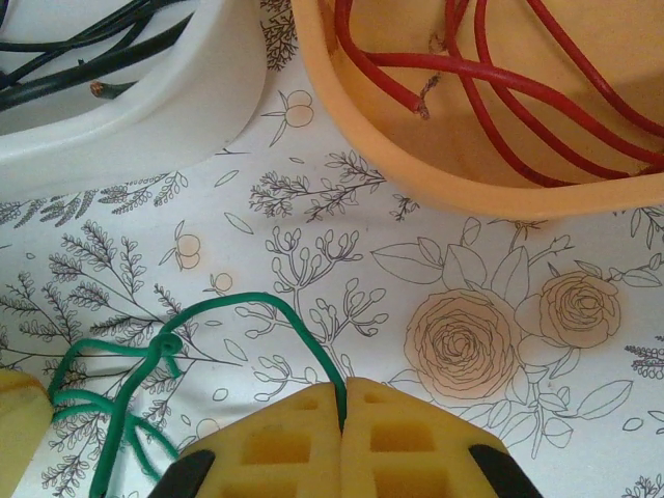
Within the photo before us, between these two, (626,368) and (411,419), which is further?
(626,368)

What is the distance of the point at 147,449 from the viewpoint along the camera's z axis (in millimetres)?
150

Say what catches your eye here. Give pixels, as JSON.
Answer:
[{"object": "green cable", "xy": [249, 298]}]

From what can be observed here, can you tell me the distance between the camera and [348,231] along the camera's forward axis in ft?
0.49

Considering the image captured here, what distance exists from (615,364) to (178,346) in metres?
0.15

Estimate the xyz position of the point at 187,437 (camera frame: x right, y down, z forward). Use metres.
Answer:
(-0.055, 0.070, 0.149)

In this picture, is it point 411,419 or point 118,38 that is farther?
point 118,38

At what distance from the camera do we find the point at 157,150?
132 mm

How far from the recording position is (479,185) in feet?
0.26

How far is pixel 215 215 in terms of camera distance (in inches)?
6.13

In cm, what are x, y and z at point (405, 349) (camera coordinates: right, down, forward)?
(2.5, 3.5, 14.2)

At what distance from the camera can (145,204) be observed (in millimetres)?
160

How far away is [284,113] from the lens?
15.6 centimetres

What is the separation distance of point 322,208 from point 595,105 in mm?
102

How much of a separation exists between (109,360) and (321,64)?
0.448ft

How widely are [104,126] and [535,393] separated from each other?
0.490ft

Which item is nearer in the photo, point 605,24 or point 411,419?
point 411,419

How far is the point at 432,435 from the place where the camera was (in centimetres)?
6.8
